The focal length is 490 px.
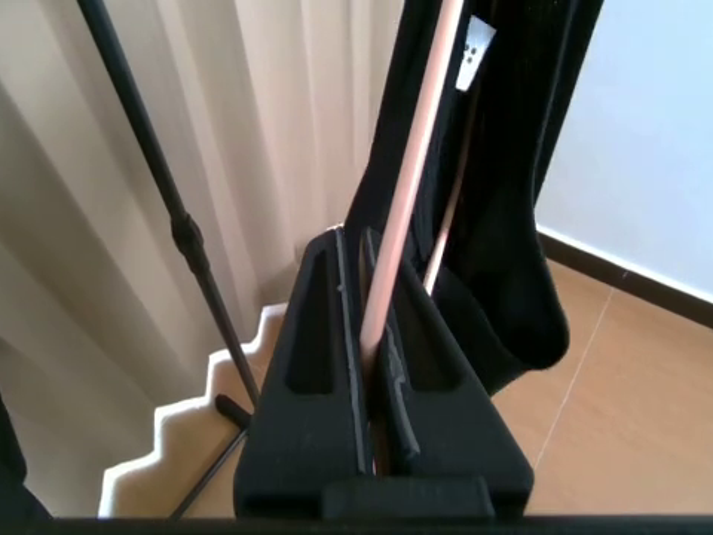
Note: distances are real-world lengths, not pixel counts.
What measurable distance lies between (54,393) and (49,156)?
0.424 m

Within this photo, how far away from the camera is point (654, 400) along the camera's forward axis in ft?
4.316

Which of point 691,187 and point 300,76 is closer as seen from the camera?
point 300,76

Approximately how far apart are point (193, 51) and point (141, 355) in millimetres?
642

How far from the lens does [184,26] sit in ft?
2.381

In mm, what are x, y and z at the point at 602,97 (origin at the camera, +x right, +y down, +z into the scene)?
(574, -401, 1189)

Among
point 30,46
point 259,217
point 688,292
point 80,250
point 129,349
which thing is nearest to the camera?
point 30,46

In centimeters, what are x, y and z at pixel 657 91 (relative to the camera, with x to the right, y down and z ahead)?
(65.1, -38.4, 110.9)

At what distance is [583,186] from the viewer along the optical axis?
138.0 cm

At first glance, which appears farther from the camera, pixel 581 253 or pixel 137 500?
pixel 581 253

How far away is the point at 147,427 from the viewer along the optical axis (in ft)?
3.899

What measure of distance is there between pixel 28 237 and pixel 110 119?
0.213 meters

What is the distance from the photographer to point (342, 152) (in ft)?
4.496

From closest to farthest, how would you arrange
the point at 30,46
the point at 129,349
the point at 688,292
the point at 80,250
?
1. the point at 30,46
2. the point at 80,250
3. the point at 129,349
4. the point at 688,292

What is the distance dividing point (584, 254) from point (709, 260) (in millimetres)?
304

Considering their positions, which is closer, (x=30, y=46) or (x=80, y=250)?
(x=30, y=46)

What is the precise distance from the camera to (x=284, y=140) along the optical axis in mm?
1085

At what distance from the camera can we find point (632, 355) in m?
1.396

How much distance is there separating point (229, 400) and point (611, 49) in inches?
48.79

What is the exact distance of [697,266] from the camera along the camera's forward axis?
1335 millimetres

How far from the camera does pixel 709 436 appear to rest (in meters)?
1.256

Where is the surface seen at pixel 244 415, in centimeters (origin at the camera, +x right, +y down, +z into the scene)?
(-29.4, 38.2, 123.4)

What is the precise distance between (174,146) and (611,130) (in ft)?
3.368
